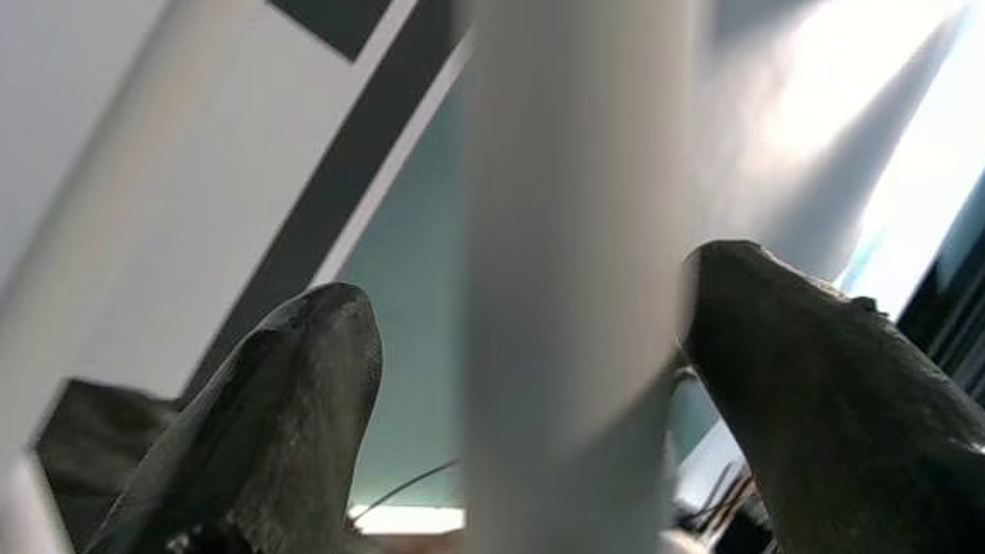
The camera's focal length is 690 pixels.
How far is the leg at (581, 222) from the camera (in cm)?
9.1
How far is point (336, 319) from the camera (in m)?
0.09
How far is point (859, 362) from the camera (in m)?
0.07
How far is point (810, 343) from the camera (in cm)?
7.2
